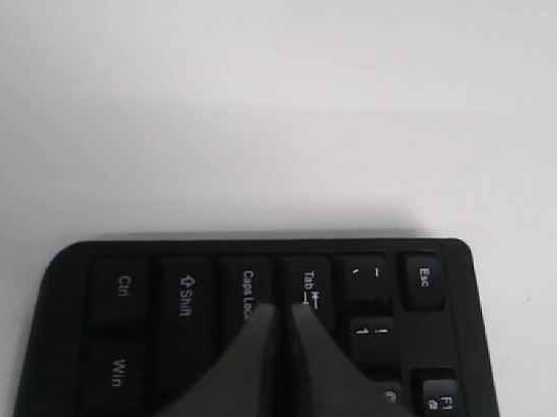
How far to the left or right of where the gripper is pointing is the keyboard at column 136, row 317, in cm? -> left by 4.3cm
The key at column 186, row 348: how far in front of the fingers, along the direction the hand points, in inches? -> 1.0in
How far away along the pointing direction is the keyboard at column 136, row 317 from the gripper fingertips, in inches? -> 1.2in
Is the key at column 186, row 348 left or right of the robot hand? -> left
